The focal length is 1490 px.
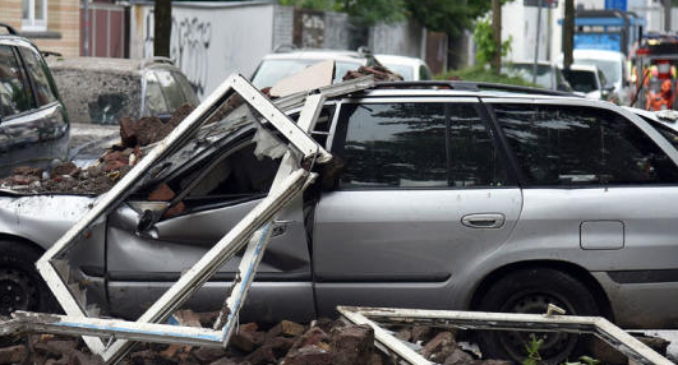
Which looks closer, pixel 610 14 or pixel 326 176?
pixel 326 176

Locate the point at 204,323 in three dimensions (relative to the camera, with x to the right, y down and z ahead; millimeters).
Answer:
(-685, 721, 7575)

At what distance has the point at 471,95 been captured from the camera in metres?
8.21

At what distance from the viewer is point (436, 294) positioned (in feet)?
25.9

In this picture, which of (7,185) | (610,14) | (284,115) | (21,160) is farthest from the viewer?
(610,14)

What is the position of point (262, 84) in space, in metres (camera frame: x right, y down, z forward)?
(-0.85, -1.09, 16.51)

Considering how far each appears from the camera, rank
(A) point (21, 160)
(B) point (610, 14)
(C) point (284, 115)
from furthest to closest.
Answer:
(B) point (610, 14) > (A) point (21, 160) > (C) point (284, 115)

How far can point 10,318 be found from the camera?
727 cm

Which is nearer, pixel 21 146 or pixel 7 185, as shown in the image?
pixel 7 185

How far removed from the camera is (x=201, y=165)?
7.98m

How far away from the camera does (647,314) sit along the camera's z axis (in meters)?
8.03

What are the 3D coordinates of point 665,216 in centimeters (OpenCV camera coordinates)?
(174, 18, 801)

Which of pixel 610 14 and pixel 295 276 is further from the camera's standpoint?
pixel 610 14

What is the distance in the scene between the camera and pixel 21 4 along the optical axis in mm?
24008

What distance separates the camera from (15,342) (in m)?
7.56

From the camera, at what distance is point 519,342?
791 centimetres

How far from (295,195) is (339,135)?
0.70 m

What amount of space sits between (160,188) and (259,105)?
2.71ft

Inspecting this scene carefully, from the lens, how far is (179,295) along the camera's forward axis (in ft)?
23.2

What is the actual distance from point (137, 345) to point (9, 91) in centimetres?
500

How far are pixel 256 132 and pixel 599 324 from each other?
80.4 inches

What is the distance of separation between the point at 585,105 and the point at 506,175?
63 cm

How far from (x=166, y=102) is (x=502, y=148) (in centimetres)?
733
